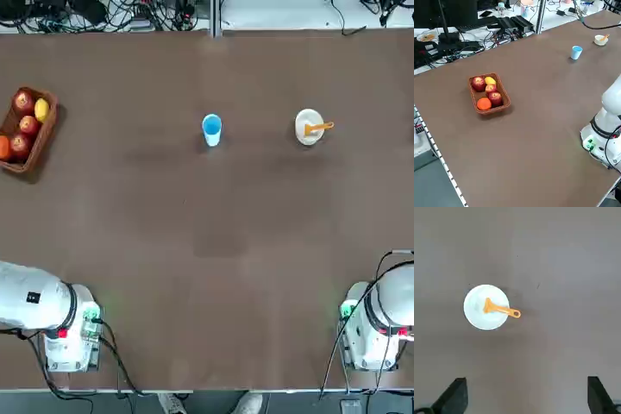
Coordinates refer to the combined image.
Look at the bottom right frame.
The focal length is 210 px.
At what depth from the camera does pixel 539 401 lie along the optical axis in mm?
620

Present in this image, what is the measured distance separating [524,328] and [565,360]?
0.155m

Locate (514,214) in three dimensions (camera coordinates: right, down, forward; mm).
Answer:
(-9, -259, 548)

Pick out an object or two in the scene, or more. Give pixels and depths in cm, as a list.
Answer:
- plate (475, 309): 57.9 cm

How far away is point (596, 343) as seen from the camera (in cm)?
57.8

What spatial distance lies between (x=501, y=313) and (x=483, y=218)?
0.856 ft

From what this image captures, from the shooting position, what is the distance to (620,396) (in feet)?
1.952

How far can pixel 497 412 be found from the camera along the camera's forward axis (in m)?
0.637

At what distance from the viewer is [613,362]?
1.908 ft

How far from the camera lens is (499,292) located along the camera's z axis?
1.803 feet

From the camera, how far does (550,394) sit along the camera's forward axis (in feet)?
2.015

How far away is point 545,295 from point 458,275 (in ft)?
0.815

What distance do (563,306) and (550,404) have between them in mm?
305

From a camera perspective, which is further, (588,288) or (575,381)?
(575,381)

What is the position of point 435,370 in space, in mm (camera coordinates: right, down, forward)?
(-238, 177, 634)

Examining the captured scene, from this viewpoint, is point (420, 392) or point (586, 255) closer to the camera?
point (586, 255)

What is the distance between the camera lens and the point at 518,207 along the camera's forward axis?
54.5 centimetres

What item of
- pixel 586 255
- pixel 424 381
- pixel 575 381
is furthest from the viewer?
pixel 424 381
